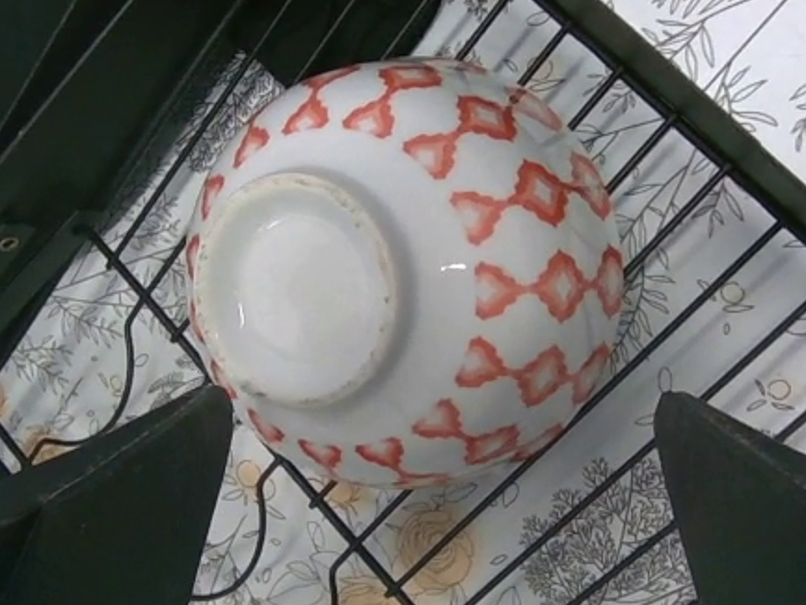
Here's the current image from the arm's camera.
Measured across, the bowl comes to 96 mm.
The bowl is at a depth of 140 mm.
